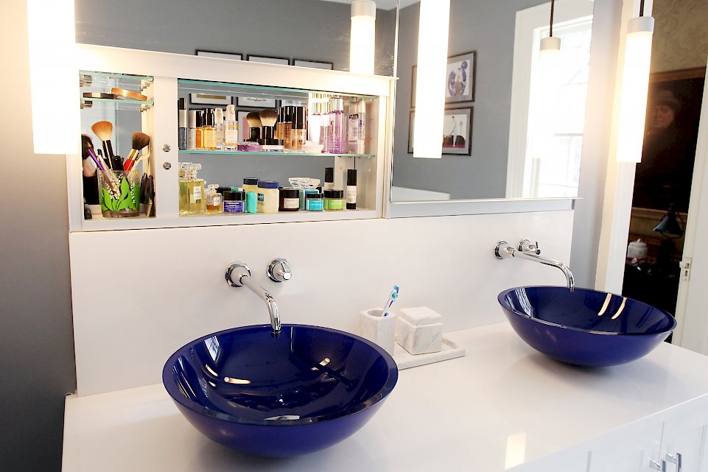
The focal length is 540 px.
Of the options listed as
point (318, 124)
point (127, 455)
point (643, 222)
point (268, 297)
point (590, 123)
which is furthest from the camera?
point (643, 222)

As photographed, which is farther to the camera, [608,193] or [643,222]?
[643,222]

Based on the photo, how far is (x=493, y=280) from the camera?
70.9 inches

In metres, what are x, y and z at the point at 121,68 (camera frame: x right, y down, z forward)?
(-0.50, -0.36, 1.16)

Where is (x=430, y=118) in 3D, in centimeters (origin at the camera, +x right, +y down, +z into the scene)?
(22, -33, 151)

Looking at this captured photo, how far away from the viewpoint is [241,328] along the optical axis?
1.23m

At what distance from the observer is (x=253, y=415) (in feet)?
3.61

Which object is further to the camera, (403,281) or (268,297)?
(403,281)

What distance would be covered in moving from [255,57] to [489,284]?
1037 millimetres

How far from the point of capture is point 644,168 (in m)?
3.88

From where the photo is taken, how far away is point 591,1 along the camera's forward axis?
6.10ft

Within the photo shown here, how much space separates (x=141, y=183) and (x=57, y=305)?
331mm

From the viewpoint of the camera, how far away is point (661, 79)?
12.2ft

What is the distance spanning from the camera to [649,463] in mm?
1264

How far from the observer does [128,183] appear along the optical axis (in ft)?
4.04

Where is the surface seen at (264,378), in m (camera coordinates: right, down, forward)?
(-0.20, 0.32, 1.21)

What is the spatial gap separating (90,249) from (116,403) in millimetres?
350

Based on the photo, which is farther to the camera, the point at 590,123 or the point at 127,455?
the point at 590,123

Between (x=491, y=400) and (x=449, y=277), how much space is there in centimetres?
52

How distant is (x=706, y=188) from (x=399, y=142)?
1638 millimetres

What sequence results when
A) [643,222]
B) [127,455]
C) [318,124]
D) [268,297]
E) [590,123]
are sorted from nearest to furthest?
[127,455]
[268,297]
[318,124]
[590,123]
[643,222]

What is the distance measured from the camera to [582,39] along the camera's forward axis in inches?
73.2

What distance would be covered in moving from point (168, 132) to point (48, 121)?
0.26 metres
